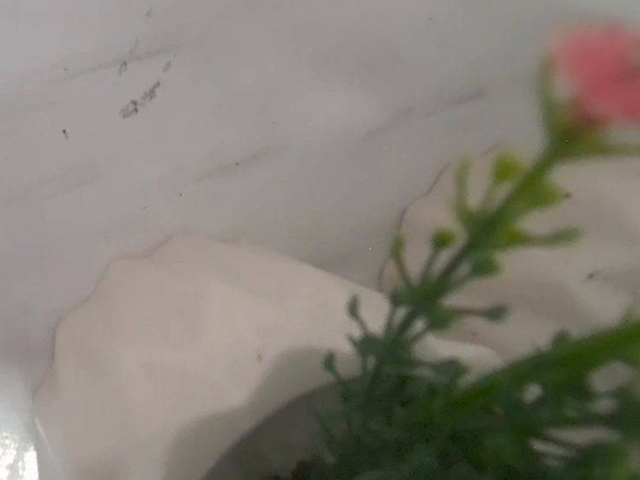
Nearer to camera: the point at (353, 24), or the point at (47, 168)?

the point at (47, 168)

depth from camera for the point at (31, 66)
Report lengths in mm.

131 mm

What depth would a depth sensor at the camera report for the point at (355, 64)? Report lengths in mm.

181 mm

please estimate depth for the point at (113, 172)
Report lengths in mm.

146 mm

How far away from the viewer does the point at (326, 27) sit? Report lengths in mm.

175 mm

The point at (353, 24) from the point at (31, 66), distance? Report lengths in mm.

93 mm

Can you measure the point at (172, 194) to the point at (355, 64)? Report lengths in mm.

65 mm

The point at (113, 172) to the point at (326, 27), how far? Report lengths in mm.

73 mm

